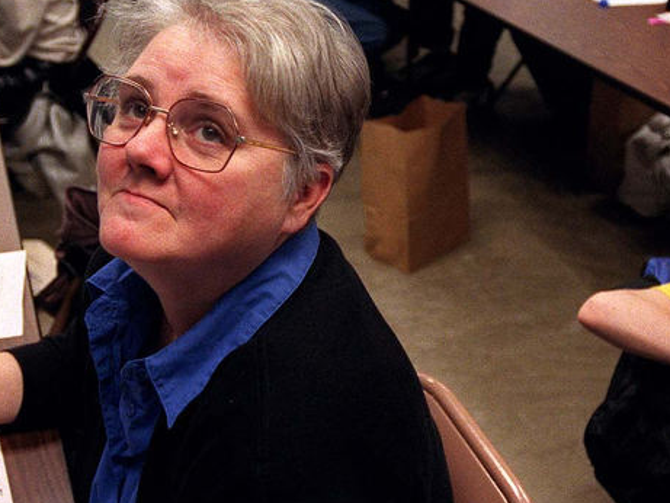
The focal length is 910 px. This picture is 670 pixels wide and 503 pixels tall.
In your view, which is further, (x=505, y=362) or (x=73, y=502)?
(x=505, y=362)

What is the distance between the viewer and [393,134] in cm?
280

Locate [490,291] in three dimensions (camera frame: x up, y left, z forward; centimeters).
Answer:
(-13, -51, 294)

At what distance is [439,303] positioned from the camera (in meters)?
2.89

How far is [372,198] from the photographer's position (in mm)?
3022

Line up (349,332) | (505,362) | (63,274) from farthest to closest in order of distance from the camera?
(505,362) > (63,274) > (349,332)

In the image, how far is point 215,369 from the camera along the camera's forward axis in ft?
3.10

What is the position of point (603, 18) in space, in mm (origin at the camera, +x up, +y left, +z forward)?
(733, -845, 2774)

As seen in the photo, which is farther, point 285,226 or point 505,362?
point 505,362

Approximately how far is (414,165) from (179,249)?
195 centimetres

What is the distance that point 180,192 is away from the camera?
985mm

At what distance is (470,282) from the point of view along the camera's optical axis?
9.79 ft

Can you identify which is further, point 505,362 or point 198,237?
point 505,362

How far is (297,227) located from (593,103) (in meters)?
2.56

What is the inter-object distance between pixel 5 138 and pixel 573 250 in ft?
6.29

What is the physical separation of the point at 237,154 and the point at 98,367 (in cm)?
35

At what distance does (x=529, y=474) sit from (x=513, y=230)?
4.09ft

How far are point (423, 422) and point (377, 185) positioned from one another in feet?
6.73

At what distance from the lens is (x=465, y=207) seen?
123 inches

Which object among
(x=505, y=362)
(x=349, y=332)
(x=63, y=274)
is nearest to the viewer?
(x=349, y=332)

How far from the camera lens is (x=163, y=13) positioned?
1076 mm

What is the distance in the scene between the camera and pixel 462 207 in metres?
3.12

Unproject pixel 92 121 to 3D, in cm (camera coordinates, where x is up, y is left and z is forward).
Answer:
(16, 29, 116)
